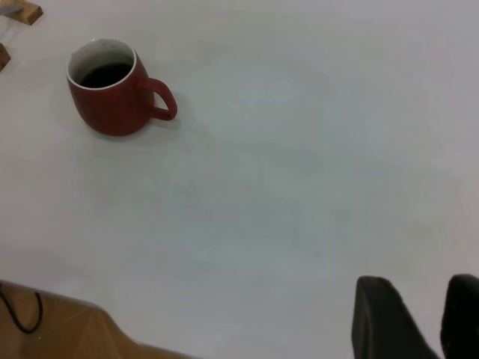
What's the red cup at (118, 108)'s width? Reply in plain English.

I'd put it at 8.7 centimetres.

